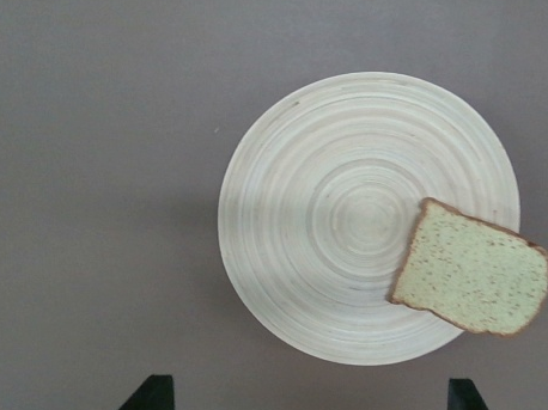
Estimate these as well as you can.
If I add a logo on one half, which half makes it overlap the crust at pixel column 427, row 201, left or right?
Right

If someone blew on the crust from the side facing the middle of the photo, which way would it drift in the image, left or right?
Right

